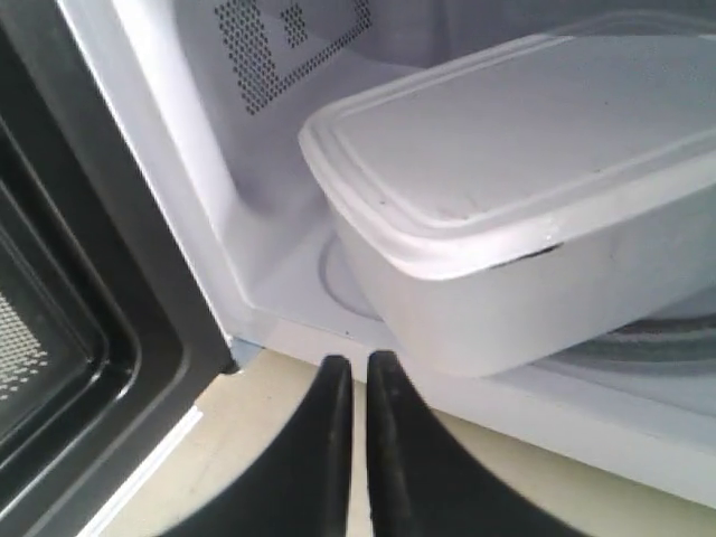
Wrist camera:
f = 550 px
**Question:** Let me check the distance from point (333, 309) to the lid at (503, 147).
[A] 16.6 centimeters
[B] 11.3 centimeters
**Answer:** [B]

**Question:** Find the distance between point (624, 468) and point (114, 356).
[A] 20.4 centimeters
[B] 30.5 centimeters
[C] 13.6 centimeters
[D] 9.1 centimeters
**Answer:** [A]

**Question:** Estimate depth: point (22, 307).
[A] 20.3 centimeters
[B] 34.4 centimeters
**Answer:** [A]

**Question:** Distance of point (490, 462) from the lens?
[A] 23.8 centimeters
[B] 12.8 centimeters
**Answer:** [A]

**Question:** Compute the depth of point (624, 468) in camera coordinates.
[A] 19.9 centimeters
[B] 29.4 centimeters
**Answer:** [A]

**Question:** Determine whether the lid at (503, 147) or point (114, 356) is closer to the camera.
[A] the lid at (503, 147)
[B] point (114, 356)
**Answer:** [A]

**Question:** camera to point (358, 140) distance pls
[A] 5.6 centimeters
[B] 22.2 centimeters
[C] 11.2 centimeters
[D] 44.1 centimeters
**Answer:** [B]

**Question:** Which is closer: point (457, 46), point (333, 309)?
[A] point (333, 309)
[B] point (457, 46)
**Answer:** [A]

